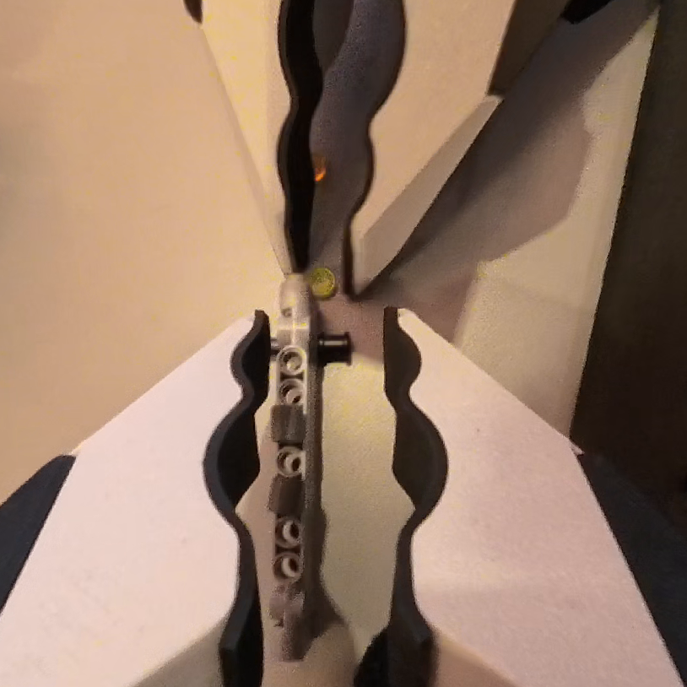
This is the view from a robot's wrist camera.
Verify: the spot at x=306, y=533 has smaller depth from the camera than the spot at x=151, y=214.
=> yes
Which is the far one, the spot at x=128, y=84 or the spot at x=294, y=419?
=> the spot at x=128, y=84
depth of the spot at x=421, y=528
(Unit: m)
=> 0.081 m
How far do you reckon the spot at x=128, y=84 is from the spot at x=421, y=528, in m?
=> 0.180 m
